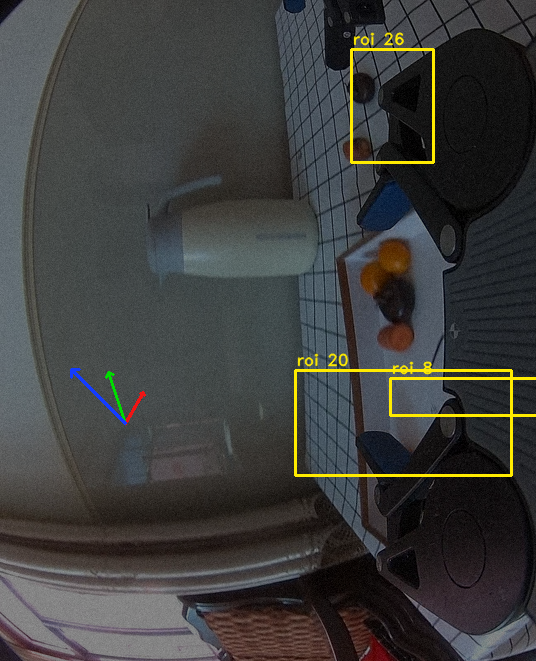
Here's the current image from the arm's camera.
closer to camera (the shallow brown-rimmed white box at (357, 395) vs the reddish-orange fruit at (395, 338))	the reddish-orange fruit
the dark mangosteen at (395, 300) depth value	28.0 centimetres
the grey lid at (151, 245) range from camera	42.2 centimetres
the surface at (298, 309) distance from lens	62.9 centimetres
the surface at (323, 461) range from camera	56.1 centimetres
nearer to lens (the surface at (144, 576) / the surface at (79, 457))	the surface at (144, 576)
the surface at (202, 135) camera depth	52.0 centimetres
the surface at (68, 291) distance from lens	49.7 centimetres
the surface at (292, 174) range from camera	55.5 centimetres
